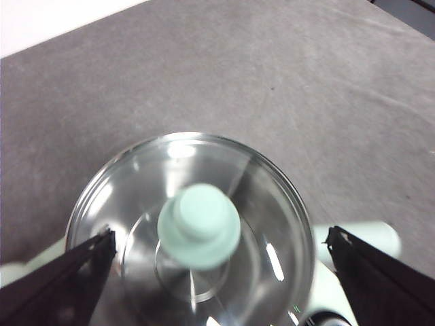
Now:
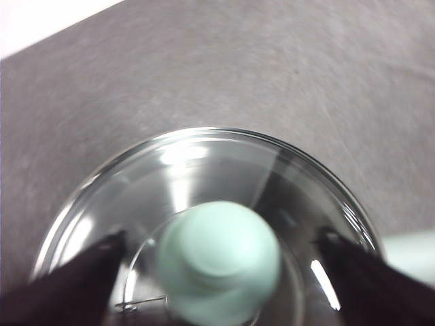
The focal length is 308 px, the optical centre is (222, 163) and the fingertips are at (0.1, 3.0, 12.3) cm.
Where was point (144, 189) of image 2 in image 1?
[147, 174]
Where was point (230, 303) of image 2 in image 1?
[206, 251]
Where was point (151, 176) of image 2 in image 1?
[152, 166]
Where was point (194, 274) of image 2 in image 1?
[184, 228]
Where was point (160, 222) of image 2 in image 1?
[155, 202]
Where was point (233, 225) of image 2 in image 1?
[211, 200]
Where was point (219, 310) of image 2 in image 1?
[198, 256]
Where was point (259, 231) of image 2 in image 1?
[228, 207]
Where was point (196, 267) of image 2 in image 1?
[185, 223]
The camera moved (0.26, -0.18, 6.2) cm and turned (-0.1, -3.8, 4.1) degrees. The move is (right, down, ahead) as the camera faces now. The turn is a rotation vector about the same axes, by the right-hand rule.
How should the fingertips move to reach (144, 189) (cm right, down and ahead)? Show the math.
In image 1: (147, 174)
Lens distortion: small
Corrected for the turn = (147, 174) rotated by (0.1, 3.8, -4.1) degrees = (169, 178)
Shift in x = 169 - 144 = 25 px
Pixels from centre = 169 - 222 = -53 px
Depth = (focal length * move right - pixels from centre * move ahead) / shift = (308 * 0.26 - (-53) * 6.2) / 25 = (80.08 - (-328.6)) / 25 = 408.68 / 25 = 16.3 cm
Right of the camera = (x - centre x) * depth / focal length = (144 - 222) * 16.3 / 308 = -4.1 cm
Down from the camera = (y - centre y) * depth / focal length = (189 - 163) * 16.3 / 308 = 1.4 cm
Offset = (right, down, depth) - fingertips = (-4.1, 1.4, 16.3) - (0.1, 3.0, 12.3) = (-4.2, -1.6, 4.0) cm
Is that point where the fingertips would close? no
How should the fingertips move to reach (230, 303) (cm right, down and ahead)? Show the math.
In image 1: (206, 251)
Lens distortion: small
Corrected for the turn = (206, 251) rotated by (0.1, 3.8, -4.1) degrees = (233, 251)
Shift in y = 251 - 303 = -52 px
Pixels from centre = 251 - 163 = 88 px
Depth = (focal length * move down - pixels from centre * move ahead) / shift = (308 * (-0.18) - 88 * 6.2) / (-52) = (-55.44 - 545.6) / (-52) = -601.04 / (-52) = 11.6 cm
Right of the camera = (x - centre x) * depth / focal length = (230 - 222) * 11.6 / 308 = 0.3 cm
Down from the camera = (y - centre y) * depth / focal length = (303 - 163) * 11.6 / 308 = 5.3 cm
Offset = (right, down, depth) - fingertips = (0.3, 5.3, 11.6) - (0.1, 3.0, 12.3) = (0.2, 2.3, -0.7) cm
Is that point where the fingertips would close? no
